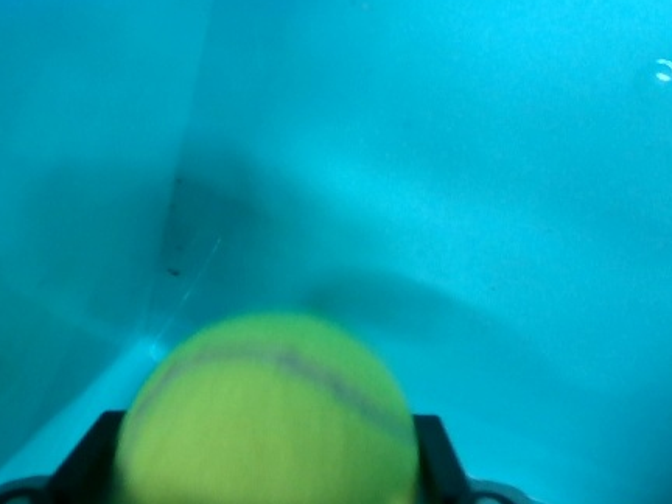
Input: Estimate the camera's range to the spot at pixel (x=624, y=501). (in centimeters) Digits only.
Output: 22.4
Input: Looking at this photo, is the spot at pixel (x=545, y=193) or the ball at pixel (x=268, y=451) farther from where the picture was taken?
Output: spot at pixel (x=545, y=193)
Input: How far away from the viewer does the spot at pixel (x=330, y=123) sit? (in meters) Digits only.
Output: 0.171
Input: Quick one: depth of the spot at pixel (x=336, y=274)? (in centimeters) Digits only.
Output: 19.7
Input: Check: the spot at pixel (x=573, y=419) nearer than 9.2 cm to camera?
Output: no
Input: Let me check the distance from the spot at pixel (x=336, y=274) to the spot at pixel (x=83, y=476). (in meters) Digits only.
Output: 0.096
